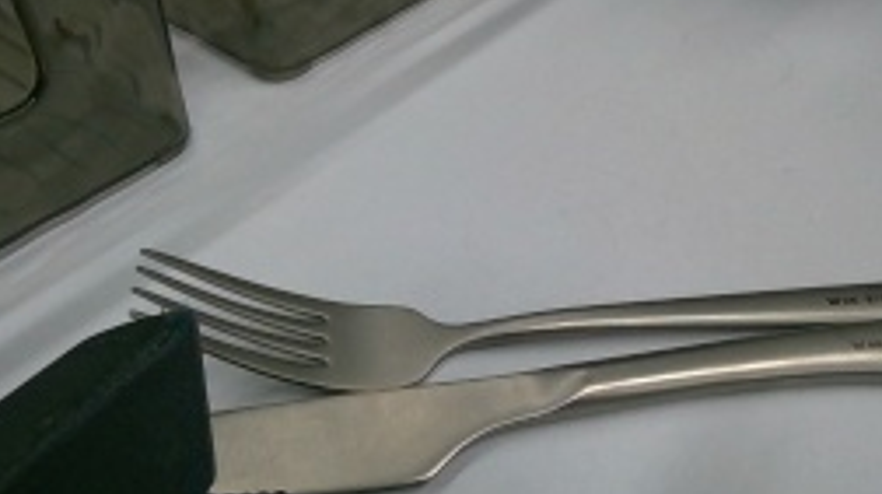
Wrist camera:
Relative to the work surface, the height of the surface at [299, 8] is 21 millimetres.
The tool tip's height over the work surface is 52 millimetres.
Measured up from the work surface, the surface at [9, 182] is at 18 millimetres.
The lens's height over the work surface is 141 millimetres.
